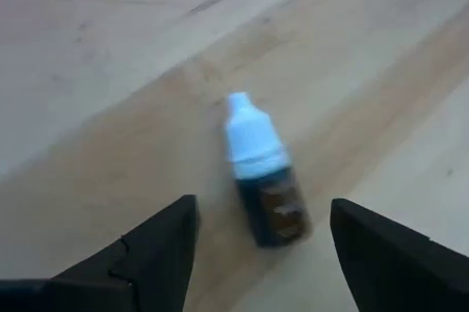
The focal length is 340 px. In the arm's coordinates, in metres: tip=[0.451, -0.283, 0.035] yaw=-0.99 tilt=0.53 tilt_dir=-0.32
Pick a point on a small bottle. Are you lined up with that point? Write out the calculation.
Small bottle: at (262, 181)
Going straight down, the gripper lands at: (264, 210)
Error right in the picture ≈ -0.006 m
Error up in the picture ≈ 0.011 m
Picture right, in the arm's axes = (cos(yaw), sin(yaw)) = (cos(-0.99), sin(-0.99)) = (0.549, -0.836)
Picture up, in the arm's axes = (-sin(yaw), cos(yaw)) = (0.836, 0.549)
Move = error right × picture right + error up × picture up = -0.006 × (0.549, -0.836) + 0.011 × (0.836, 0.549) = (0.006, 0.011) m
New position = tip + move = (0.451, -0.283) + (0.006, 0.011) = (0.457, -0.272) m
Distance to move = √(0.006² + 0.011²) = 0.013 m
Lined up (within 0.02 m)? 0.013 < 0.02, so yes
